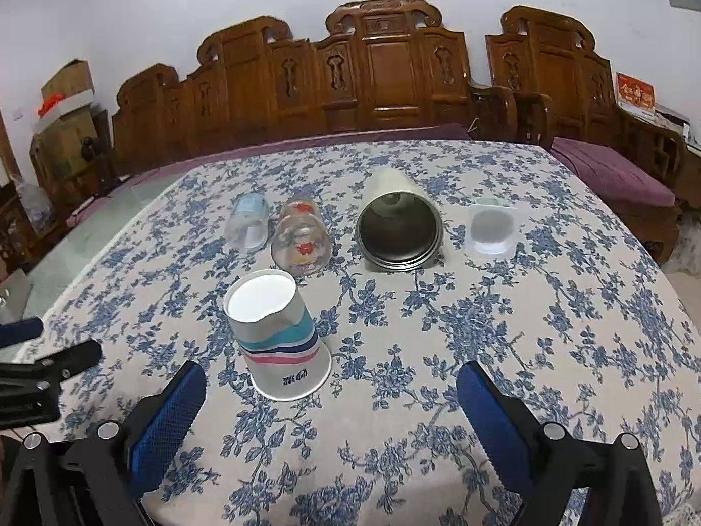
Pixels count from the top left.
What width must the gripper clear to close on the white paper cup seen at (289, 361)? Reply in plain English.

Around 5.4 cm across.

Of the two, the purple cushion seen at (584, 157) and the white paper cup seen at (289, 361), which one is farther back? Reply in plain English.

The purple cushion is the farther one.

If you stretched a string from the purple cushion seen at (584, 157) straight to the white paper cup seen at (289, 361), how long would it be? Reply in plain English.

Estimated: 116.8 cm.

